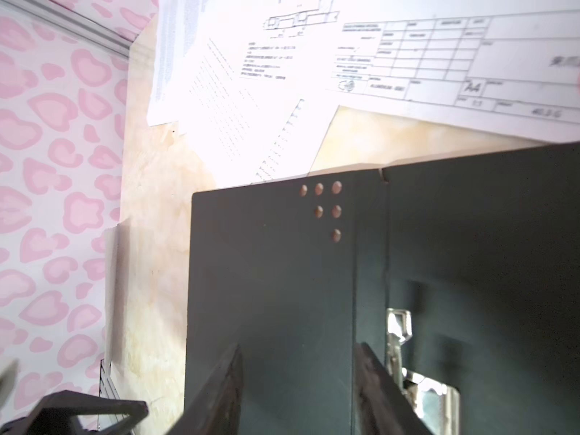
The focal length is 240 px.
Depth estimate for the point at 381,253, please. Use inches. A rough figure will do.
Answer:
It's 6 inches away.
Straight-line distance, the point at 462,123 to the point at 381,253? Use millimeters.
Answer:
They're about 74 millimeters apart.
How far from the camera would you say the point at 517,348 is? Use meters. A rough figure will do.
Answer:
Looks like 0.10 meters.
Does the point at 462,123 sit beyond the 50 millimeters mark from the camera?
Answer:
yes
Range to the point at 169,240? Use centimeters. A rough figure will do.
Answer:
It's roughly 36 centimeters from the lens.
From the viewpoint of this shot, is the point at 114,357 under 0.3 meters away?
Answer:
no
